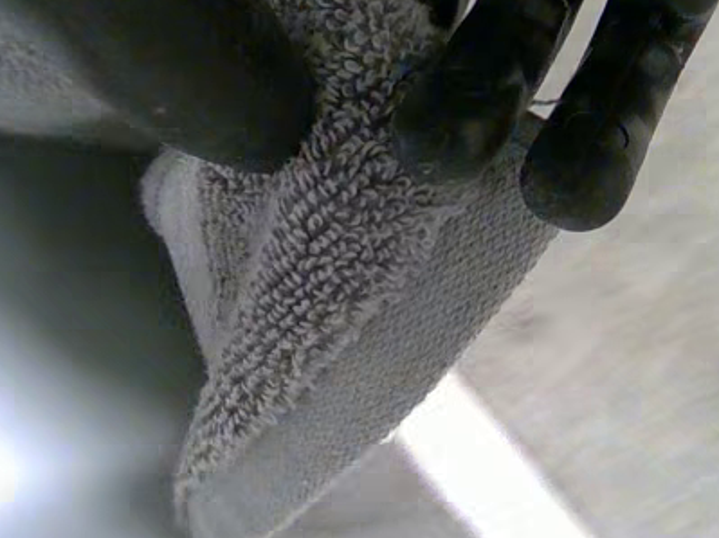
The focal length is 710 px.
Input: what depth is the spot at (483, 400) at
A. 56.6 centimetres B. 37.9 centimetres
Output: A
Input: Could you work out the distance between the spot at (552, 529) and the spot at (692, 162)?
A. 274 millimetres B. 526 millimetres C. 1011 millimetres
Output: A
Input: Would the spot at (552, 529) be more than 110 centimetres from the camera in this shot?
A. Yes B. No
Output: B
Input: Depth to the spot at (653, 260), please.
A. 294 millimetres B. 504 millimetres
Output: B
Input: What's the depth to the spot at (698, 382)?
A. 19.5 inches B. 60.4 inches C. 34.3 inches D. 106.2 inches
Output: A
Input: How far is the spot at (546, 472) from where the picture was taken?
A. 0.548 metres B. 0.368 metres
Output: A
